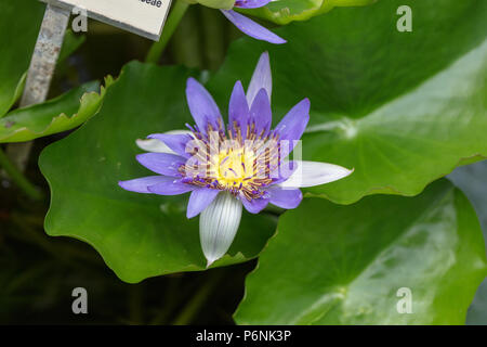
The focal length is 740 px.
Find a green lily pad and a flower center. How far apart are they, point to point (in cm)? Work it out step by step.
Green lily pad: at (119, 209), depth ≈ 50.8 cm
Flower center: at (233, 161), depth ≈ 50.0 cm
Offset in the image plane ≈ 8.5 cm
Depth offset = 50.8 - 50.0 = 0.8 cm
Distance = sqrt(offset in the image plane^2 + depth offset^2) = sqrt(8.5^2 + 0.8^2) = 8.5 cm
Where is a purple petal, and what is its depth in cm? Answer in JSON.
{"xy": [252, 27], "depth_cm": 49.3}
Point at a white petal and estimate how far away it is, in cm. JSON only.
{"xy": [219, 226], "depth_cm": 48.5}
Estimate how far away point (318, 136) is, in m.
0.551
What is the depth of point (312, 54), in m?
0.541
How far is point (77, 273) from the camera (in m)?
0.641
